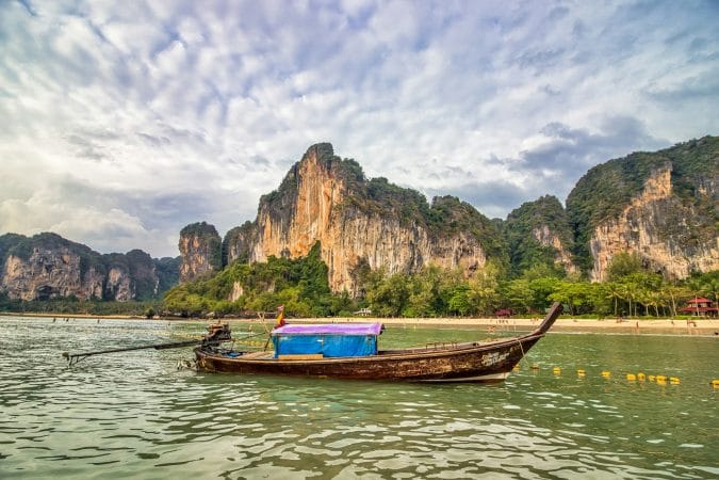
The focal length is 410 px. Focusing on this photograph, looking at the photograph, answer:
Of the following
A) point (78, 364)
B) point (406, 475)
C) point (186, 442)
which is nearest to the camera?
point (406, 475)

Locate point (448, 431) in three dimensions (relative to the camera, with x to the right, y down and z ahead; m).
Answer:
(1.99, 4.25, 9.16)

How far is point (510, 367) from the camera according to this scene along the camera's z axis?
593 inches

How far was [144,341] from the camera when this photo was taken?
123 feet

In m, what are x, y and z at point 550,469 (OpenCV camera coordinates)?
(3.22, 3.88, 6.96)

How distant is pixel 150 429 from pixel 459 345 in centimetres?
1248

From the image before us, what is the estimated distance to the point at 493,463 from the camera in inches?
283

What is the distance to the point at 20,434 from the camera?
887 centimetres

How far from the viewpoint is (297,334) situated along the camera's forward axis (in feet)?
54.9

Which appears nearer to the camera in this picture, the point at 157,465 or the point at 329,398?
the point at 157,465

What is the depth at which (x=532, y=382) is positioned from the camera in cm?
1576

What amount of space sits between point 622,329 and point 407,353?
47.9 m

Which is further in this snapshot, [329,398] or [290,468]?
[329,398]

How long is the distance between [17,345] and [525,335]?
3637cm

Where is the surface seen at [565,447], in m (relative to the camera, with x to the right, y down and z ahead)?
(4.08, 4.11, 8.17)

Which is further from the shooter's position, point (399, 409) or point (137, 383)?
point (137, 383)

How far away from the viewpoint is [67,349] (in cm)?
2911

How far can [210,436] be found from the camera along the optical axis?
868cm

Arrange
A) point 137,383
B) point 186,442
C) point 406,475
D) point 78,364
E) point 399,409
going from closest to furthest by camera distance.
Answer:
point 406,475
point 186,442
point 399,409
point 137,383
point 78,364

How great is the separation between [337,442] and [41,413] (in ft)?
26.8

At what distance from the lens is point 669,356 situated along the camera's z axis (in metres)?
24.4

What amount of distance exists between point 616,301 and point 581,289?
7862 mm

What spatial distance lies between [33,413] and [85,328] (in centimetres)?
6586
